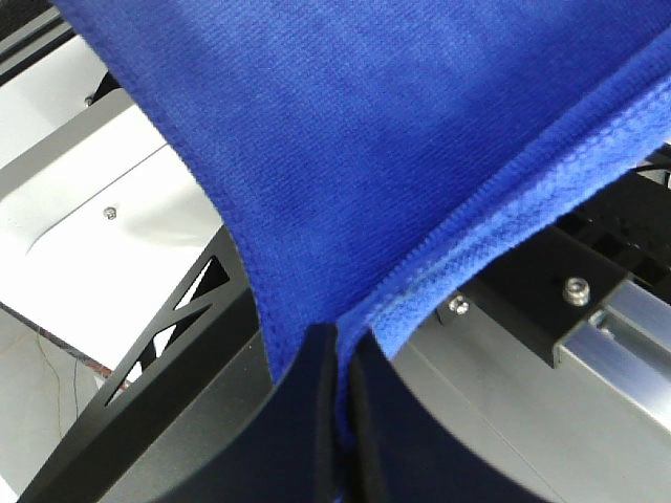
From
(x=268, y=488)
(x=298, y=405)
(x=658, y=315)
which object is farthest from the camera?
(x=658, y=315)

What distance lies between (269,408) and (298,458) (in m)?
0.015

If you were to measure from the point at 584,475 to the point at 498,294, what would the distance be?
0.106m

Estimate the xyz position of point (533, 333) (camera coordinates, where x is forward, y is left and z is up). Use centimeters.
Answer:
(20.3, -7.8, -4.1)

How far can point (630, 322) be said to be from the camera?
191 mm

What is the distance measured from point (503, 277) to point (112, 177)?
0.831 feet

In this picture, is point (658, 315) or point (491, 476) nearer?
point (491, 476)

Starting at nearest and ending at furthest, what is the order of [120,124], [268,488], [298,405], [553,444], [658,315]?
[268,488], [298,405], [658,315], [553,444], [120,124]

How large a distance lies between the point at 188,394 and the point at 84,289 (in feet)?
0.570

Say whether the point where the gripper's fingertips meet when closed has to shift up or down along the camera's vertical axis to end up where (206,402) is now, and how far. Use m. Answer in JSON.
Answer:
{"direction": "down", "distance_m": 0.050}

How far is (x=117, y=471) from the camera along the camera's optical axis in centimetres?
22.6

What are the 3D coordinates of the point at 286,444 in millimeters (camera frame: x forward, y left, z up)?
(72, 6, -30)

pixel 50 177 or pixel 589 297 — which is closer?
pixel 589 297

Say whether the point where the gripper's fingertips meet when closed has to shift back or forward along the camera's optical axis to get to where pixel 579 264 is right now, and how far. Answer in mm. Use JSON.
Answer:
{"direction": "forward", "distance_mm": 84}

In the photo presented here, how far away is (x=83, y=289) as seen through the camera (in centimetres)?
37.2

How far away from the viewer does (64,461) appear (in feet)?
0.760

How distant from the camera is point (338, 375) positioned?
0.097m

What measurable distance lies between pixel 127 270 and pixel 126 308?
0.036 m

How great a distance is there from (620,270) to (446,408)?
11.9 cm

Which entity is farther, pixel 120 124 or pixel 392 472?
pixel 120 124

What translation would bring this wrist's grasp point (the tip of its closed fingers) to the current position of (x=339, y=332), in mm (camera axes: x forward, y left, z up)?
(-9, -1, 9)

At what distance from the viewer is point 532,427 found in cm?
25.7

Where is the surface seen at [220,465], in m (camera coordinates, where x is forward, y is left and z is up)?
(0.067, 0.014, -0.030)

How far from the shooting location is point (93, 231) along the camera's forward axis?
35.1 cm

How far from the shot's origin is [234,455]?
70 millimetres

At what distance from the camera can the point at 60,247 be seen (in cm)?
34.5

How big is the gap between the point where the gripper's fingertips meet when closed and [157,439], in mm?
150
